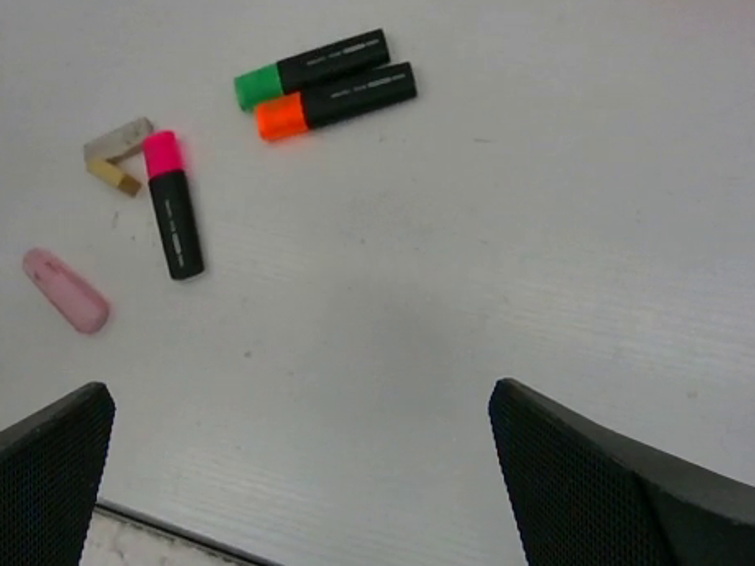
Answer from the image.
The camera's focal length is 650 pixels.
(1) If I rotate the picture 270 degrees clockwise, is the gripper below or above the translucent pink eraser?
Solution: Above.
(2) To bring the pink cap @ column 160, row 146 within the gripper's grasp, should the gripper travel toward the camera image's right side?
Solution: No.
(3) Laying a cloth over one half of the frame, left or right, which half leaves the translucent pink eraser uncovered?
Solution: Right.
